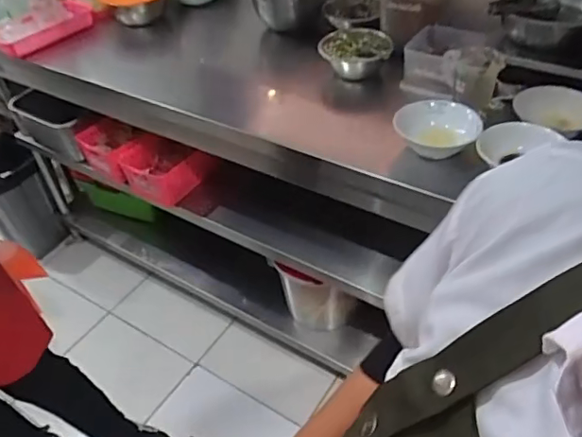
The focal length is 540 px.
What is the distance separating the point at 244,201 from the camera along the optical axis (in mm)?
1395

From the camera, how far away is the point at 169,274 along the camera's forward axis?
5.917 ft

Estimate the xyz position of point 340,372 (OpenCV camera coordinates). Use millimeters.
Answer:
(145, 447, 1573)

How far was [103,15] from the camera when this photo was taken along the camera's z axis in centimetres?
155.9

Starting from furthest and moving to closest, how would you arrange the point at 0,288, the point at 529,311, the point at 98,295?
the point at 98,295 > the point at 0,288 > the point at 529,311

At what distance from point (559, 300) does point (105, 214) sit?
6.447 ft

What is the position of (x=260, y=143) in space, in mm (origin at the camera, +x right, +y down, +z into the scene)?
(-62, -152, 1091)

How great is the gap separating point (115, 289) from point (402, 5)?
1.357 metres

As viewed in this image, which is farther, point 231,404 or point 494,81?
point 231,404

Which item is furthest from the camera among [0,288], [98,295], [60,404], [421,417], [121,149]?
[98,295]

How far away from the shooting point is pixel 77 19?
148.0cm

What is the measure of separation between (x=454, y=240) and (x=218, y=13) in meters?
1.518

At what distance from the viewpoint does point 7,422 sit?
4.377 ft

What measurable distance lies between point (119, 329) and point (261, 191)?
70.9 cm

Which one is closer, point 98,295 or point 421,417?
point 421,417

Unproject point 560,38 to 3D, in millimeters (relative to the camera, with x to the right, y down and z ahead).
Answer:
(520, -347, 1040)

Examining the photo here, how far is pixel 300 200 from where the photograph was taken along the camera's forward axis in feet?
4.660

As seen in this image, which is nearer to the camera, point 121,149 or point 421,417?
point 421,417

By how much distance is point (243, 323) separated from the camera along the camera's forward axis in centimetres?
168.1

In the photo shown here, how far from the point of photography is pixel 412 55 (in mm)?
1131

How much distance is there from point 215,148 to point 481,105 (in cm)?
56.2

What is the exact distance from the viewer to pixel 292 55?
1356 mm

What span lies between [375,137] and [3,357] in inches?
35.66
